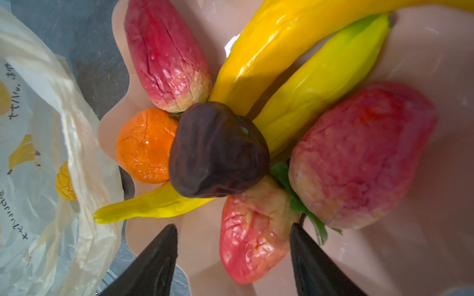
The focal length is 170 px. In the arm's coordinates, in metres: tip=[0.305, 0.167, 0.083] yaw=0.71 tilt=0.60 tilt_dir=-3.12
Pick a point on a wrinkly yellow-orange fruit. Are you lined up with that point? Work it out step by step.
Wrinkly yellow-orange fruit: pixel (145, 138)
Spot straight below the gripper: (242, 221)
Offset right in the image ~ -0.076 m
Offset up in the image ~ 0.050 m
Image right, in the arm's axes = (cos(yaw), sin(yaw)) = (cos(0.71), sin(0.71)) = (0.758, 0.652)
Image up, in the arm's axes = (-sin(yaw), cos(yaw)) = (-0.652, 0.758)
Move = offset right * image right + offset up * image up = -0.076 * (0.758, 0.652) + 0.050 * (-0.652, 0.758) = (-0.090, -0.012) m
New position = tip + move = (0.305, 0.167) + (-0.090, -0.012) = (0.215, 0.155) m
Length of the move = sqrt((-0.090)**2 + (-0.012)**2) = 0.091 m
Lined up (within 0.02 m)? 0.091 >= 0.02, so no
